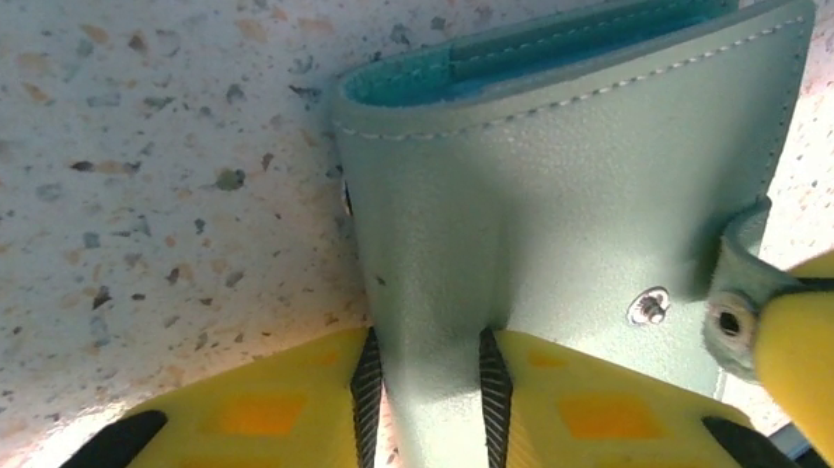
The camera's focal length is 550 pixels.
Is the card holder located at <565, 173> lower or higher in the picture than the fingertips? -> higher
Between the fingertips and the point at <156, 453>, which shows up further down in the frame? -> the point at <156, 453>
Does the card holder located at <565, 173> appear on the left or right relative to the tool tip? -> right
